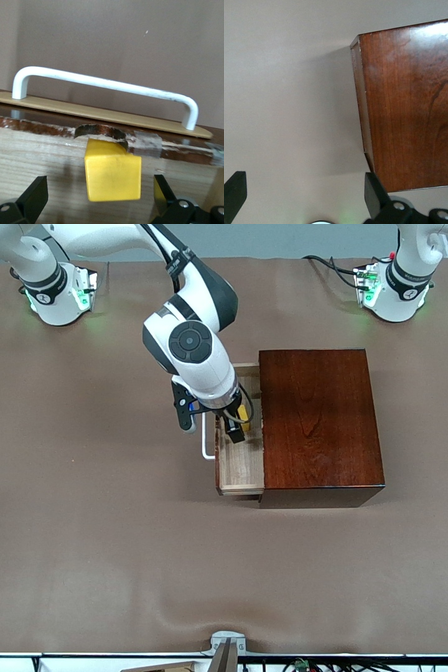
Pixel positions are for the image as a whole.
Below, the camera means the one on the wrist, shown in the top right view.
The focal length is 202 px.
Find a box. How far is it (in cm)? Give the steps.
Pixel: (420, 104)
Edge pixels: (415, 24), (433, 186)
Size in pixels = √((433 − 415)² + (186 − 24)²) = 163 px
True size ≈ 33.6 cm
Depth = focal length × true size / size in pixels = 202 × 33.6 / 163 = 41.6 cm
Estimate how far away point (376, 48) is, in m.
0.388
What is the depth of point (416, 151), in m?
0.419
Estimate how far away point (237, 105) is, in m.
0.655
